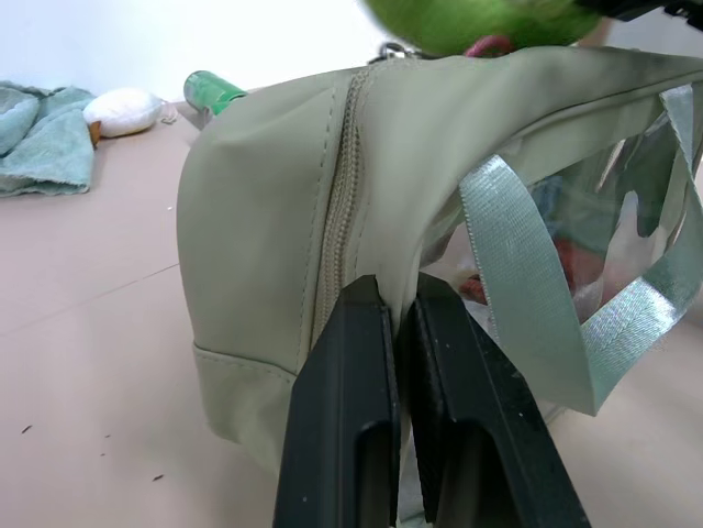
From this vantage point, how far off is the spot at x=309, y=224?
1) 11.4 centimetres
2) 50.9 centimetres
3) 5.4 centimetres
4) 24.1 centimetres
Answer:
1) 11.4 centimetres
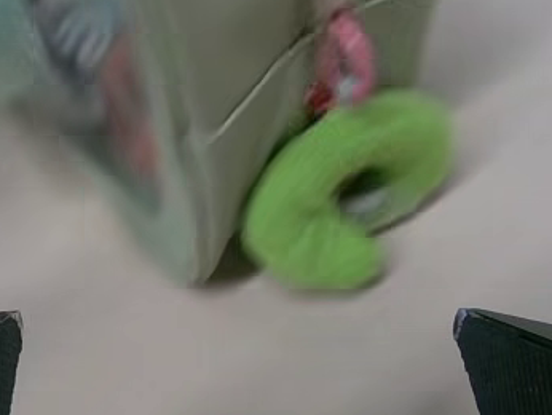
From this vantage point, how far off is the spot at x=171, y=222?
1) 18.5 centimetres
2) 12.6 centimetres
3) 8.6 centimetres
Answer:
1) 18.5 centimetres
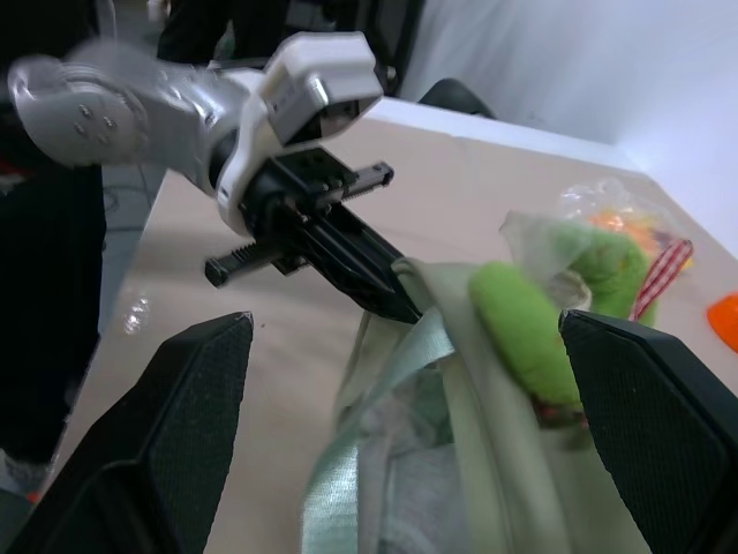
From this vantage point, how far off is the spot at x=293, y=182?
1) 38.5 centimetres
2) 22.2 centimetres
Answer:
2) 22.2 centimetres
